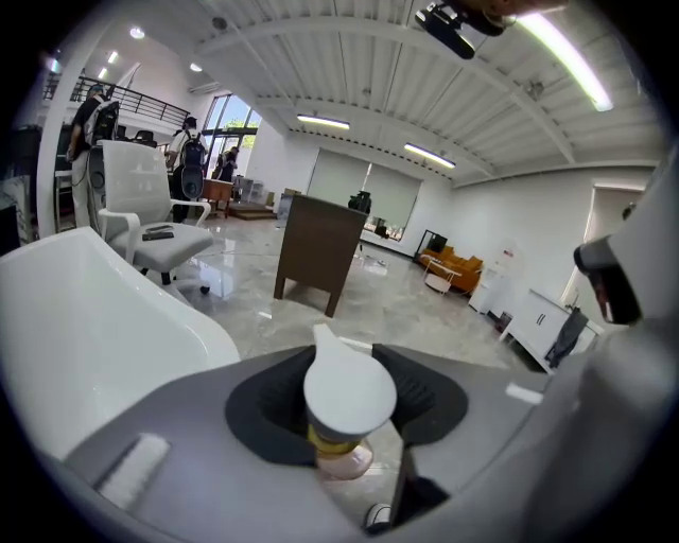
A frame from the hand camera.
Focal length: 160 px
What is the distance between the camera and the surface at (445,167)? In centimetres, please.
348.4
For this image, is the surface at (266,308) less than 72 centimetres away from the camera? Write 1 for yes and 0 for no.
0
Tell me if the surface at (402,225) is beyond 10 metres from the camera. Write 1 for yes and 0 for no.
0
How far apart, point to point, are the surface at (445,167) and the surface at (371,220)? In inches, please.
104.4
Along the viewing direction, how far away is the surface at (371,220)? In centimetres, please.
489.8
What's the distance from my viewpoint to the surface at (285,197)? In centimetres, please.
417.6
